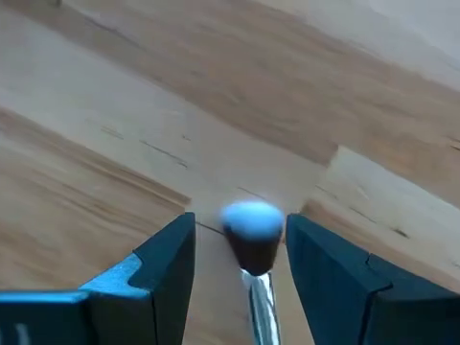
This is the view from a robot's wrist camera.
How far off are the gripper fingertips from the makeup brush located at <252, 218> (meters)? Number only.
0.010
